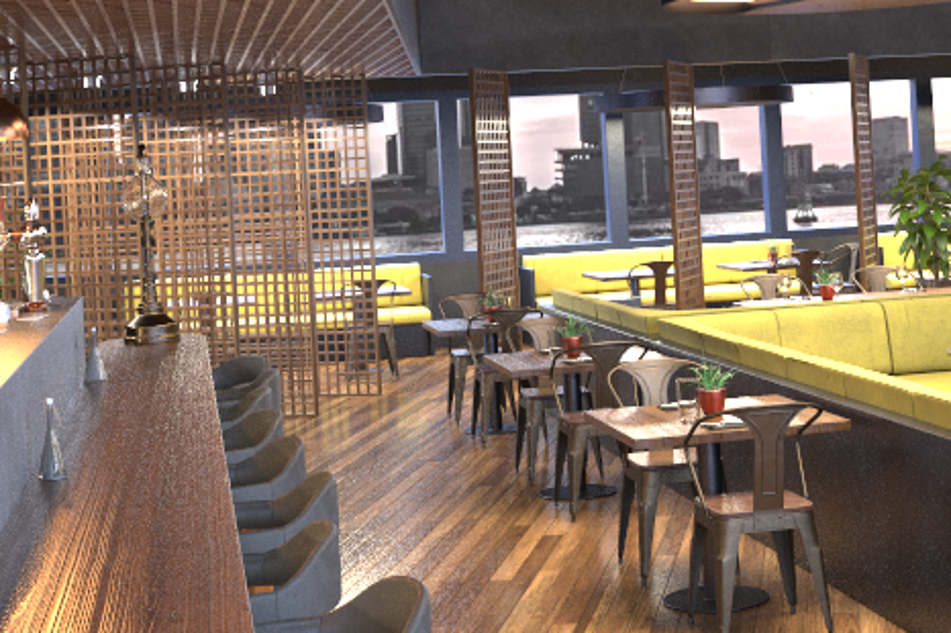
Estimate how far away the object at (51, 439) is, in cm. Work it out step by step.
Edges: (51, 397), (51, 483)
Physical size ≈ 22.1 cm
Apparent size = 483 - 397 = 86 px
Focal length ≈ 1810 px
Distance from the camera = focal length · physical size / apparent size = 1810 · 22.1 / 86 = 465.1 cm
